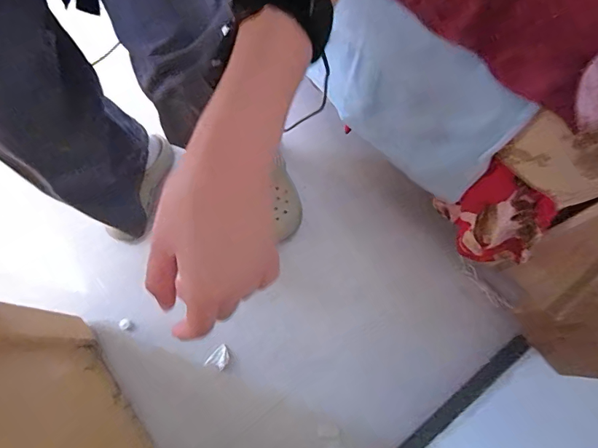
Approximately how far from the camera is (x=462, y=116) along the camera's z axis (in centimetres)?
53.9

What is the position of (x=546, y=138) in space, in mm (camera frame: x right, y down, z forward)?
(270, -94, 461)

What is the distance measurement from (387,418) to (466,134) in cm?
49.1

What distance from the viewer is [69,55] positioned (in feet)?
1.609

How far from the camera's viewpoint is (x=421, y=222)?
30.80 inches

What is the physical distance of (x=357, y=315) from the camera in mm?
793

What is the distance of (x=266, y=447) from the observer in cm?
77.2

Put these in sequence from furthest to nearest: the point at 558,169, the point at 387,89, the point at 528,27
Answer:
the point at 387,89, the point at 558,169, the point at 528,27

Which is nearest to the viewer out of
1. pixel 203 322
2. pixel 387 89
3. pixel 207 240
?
pixel 207 240

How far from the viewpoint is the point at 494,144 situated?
1.683 ft

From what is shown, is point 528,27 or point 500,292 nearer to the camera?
point 528,27

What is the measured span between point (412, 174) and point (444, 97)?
154mm

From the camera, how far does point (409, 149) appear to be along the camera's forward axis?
65.6 cm

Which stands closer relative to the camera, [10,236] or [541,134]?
[541,134]

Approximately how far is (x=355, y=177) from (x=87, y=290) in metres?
1.253

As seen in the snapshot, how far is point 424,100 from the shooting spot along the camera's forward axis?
1.915 ft

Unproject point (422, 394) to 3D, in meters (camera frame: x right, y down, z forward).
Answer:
(0.214, 0.297, 0.729)

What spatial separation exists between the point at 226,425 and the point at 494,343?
513 mm

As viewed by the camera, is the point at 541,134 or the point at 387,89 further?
the point at 387,89

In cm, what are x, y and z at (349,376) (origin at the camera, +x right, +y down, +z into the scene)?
(9.1, 27.7, 75.8)

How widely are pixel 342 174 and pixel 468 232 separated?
0.265m

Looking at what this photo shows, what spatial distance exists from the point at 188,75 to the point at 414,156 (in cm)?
37.6

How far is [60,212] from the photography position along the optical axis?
5.250 ft
